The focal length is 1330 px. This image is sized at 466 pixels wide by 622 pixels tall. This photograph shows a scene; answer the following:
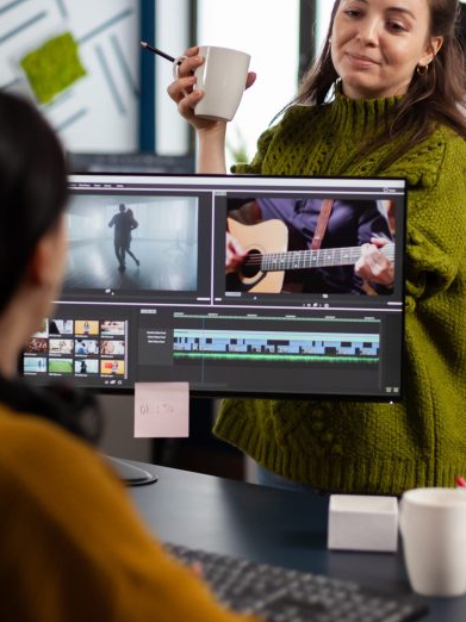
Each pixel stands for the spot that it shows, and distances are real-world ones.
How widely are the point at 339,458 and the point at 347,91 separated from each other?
542mm

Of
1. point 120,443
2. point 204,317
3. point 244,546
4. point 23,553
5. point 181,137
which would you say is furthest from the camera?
point 181,137

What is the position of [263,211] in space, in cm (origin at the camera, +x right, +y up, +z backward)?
(4, 13, -175)

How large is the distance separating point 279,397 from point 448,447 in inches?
9.4

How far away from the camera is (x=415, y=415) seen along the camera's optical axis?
1772 mm

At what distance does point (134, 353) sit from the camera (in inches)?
69.6

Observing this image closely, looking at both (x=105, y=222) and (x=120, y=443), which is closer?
(x=105, y=222)

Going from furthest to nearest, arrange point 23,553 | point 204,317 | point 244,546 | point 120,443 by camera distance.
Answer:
point 120,443
point 204,317
point 244,546
point 23,553

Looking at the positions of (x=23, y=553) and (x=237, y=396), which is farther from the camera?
(x=237, y=396)

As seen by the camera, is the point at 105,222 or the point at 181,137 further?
the point at 181,137

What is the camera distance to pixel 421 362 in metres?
1.77

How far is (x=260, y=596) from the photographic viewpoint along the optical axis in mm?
1204

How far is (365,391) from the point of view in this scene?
68.2 inches

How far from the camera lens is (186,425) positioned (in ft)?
5.80

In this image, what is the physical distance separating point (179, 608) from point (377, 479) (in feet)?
3.19

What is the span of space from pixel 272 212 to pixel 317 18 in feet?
10.9

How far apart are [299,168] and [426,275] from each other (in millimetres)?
282

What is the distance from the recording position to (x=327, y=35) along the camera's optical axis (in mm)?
2045

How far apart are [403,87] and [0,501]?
1275 millimetres

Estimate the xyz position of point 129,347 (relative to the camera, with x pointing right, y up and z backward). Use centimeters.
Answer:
(-14, -5, -177)

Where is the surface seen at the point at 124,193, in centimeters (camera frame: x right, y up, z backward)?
(-15, 16, -178)

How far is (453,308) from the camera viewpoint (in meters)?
1.80

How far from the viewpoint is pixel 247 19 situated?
5.29 meters
